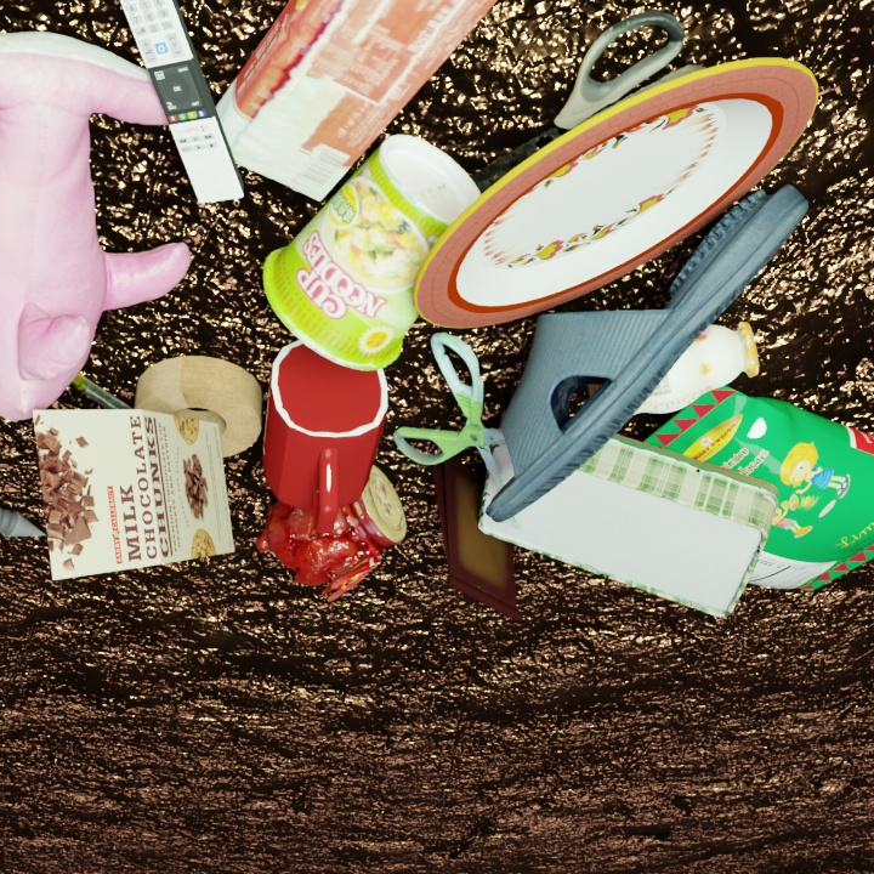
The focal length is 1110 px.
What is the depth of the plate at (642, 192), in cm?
59.7
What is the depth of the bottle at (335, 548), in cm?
90.6
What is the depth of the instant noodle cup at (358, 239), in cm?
63.8
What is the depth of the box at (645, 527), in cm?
83.2
